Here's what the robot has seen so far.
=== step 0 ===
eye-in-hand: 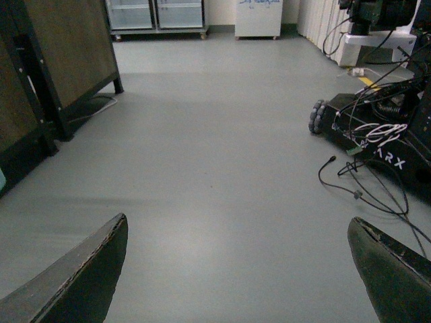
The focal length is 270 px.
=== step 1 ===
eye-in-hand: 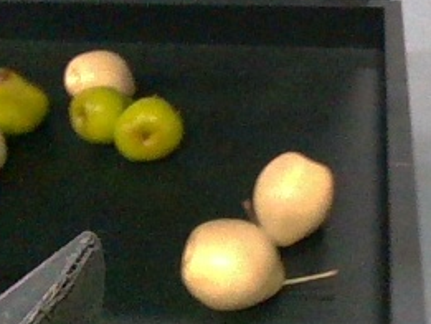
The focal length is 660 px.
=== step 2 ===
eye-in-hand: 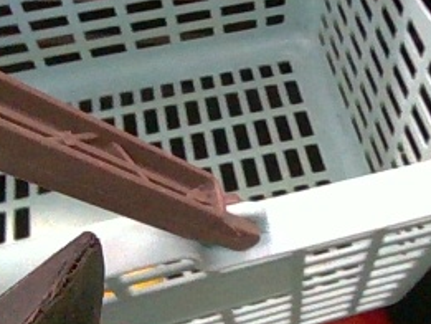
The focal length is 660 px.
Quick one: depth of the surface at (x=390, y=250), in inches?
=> 9.5 in
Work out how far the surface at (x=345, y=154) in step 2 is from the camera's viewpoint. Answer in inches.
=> 16.1 in
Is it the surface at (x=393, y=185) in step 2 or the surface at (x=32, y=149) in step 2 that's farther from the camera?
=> the surface at (x=393, y=185) in step 2
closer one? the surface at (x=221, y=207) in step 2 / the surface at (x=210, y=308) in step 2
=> the surface at (x=221, y=207) in step 2
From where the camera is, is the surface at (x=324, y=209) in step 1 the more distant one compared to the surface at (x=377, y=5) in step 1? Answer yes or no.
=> no
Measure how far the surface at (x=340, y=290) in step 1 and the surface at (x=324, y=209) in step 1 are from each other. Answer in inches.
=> 3.2 in
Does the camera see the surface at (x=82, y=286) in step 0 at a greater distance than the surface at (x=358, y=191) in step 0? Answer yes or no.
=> no
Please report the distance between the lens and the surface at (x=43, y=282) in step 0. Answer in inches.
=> 2.6 in
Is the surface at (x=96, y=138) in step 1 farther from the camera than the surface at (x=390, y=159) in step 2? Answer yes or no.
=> yes
